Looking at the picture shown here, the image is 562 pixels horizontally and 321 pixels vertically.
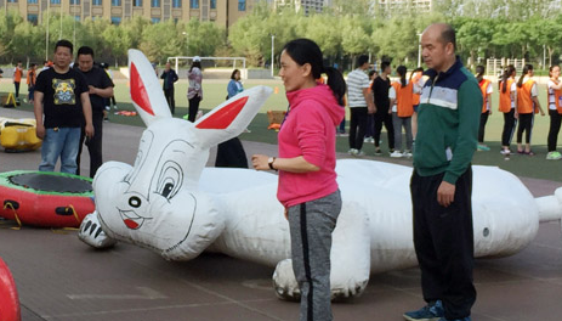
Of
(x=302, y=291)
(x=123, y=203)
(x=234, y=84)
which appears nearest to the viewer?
(x=302, y=291)

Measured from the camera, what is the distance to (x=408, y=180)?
8.32 meters

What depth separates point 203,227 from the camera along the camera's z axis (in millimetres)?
7000

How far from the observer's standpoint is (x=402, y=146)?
19.8 m

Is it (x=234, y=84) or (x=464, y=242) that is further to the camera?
(x=234, y=84)

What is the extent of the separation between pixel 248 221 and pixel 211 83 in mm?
72793

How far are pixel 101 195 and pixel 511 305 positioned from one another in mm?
3226

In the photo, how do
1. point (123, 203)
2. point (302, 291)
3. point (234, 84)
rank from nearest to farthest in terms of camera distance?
1. point (302, 291)
2. point (123, 203)
3. point (234, 84)

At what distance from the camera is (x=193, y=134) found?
7.23 m

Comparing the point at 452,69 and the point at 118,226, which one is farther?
the point at 118,226

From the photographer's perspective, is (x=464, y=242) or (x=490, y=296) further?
(x=490, y=296)

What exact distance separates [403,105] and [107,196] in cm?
1210

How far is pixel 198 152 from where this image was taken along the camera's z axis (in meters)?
7.22

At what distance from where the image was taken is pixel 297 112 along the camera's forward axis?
5.19 meters

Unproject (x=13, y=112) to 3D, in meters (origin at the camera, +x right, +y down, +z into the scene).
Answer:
(-9.51, -1.71, 33.43)

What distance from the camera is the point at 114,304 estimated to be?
6.77m

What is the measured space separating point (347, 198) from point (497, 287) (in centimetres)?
153

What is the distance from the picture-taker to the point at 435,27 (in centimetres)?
608

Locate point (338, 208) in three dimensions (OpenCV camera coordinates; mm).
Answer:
(316, 266, 5284)

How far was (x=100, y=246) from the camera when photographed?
8607 millimetres

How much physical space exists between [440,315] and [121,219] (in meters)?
2.46

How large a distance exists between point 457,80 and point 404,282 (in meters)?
2.28

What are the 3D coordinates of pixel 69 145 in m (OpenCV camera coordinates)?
(-2.45, -0.18, 10.94)
